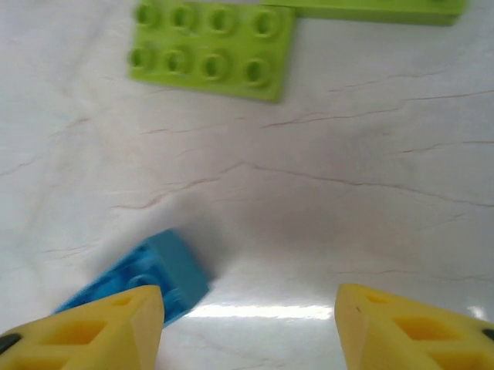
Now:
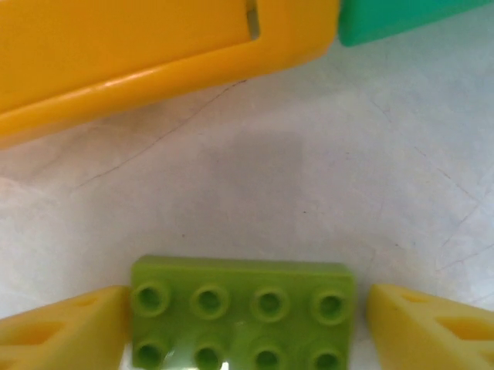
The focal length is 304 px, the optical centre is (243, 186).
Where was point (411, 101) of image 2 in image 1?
out of view
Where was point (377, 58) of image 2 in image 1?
out of view
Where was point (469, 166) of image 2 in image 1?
out of view
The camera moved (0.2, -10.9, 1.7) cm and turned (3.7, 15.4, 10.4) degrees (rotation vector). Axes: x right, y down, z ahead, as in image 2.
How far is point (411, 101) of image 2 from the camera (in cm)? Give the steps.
In image 1: out of view, so can't triangulate
Estimated depth ≈ 8.9 cm
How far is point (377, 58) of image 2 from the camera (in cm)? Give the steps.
In image 1: out of view, so can't triangulate
Estimated depth ≈ 8.8 cm
